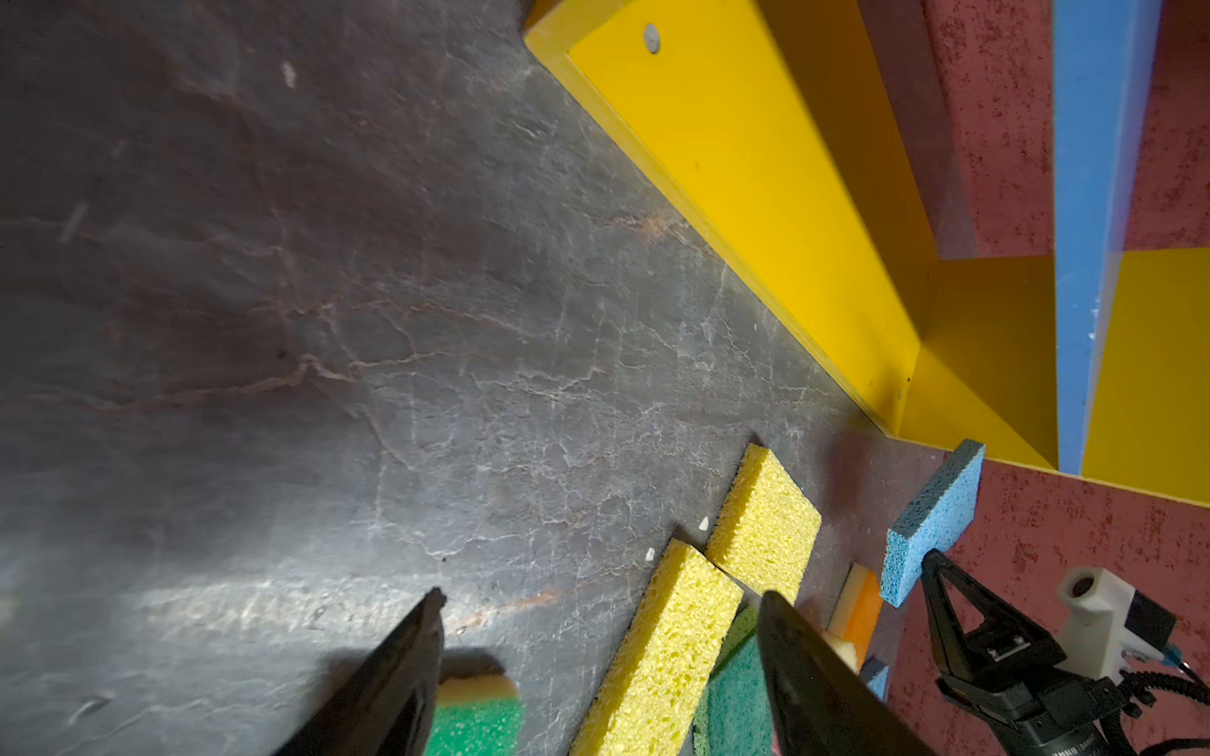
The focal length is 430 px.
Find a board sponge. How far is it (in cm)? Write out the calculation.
Location: (766, 528)
Opposite edges: (746, 584), (790, 478)
Size in the image = sqrt((790 - 746)^2 + (584 - 478)^2) = 115 px
Real size: about 7.3 cm
Depth = focal length * real size / size in the image = 430 * 7.3 / 115 = 27.3 cm
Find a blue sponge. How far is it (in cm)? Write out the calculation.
Location: (930, 526)
Opposite edges: (881, 586), (984, 458)
Size in the image = sqrt((984 - 881)^2 + (586 - 458)^2) = 164 px
Real size: about 13.1 cm
Depth = focal length * real size / size in the image = 430 * 13.1 / 164 = 34.3 cm
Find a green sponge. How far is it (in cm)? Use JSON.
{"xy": [481, 710], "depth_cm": 15.4}
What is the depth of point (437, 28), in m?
0.134
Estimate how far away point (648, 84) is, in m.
0.175
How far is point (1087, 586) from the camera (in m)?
0.321
